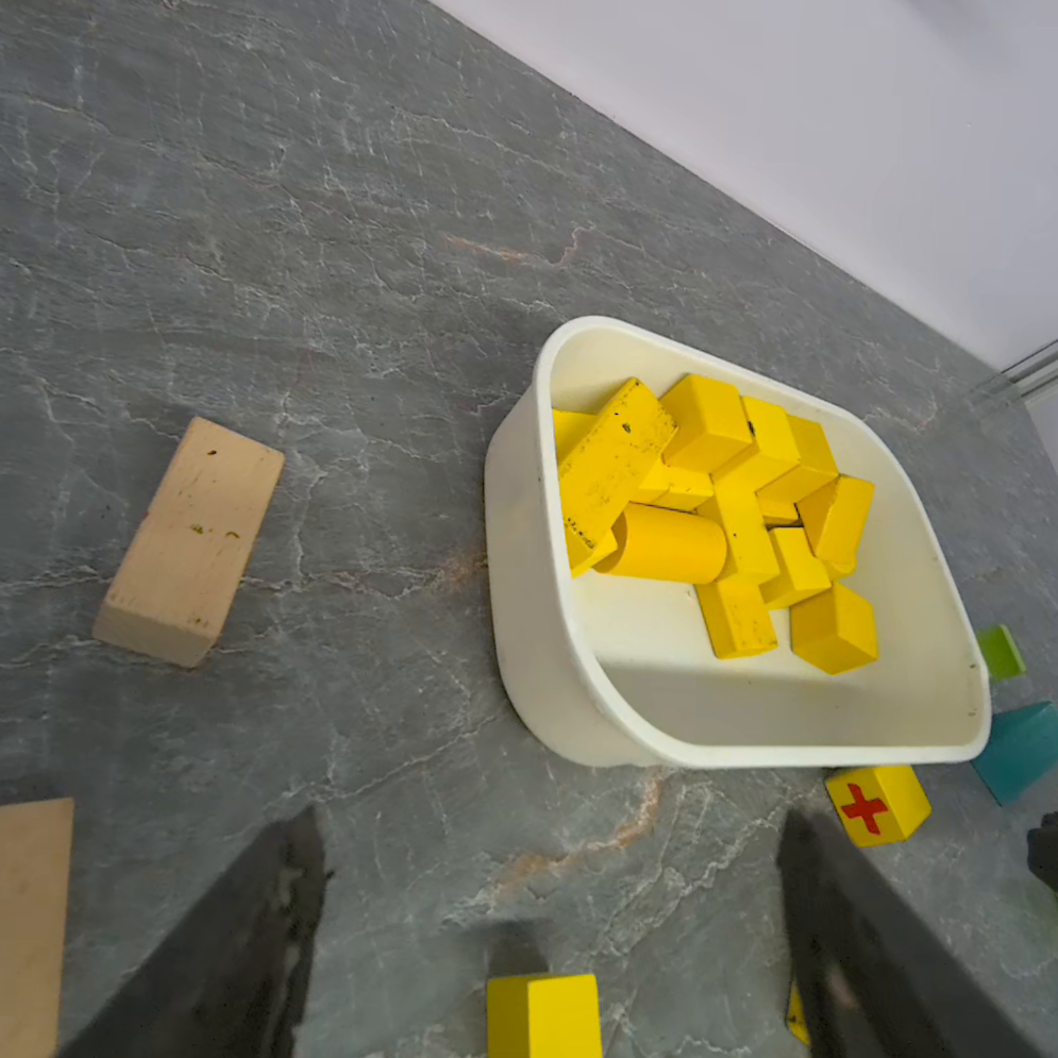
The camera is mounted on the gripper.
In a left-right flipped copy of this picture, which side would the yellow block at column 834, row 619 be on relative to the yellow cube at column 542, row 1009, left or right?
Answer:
left
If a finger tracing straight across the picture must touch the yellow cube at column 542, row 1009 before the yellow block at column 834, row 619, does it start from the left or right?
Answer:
left
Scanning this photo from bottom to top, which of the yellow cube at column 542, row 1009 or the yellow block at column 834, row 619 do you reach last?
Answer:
the yellow block
